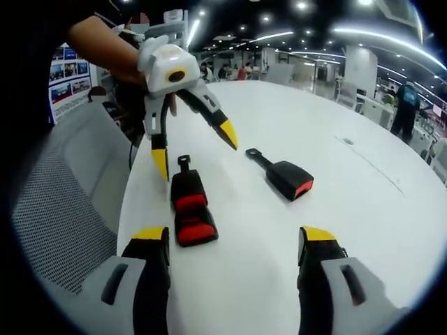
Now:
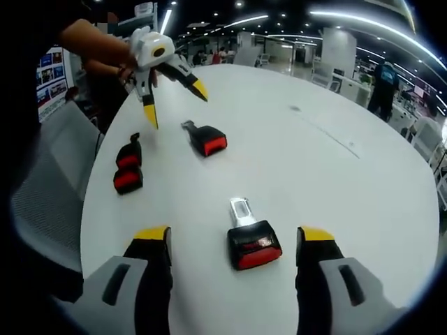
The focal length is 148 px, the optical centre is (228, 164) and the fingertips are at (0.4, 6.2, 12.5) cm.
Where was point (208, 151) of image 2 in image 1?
[296, 195]
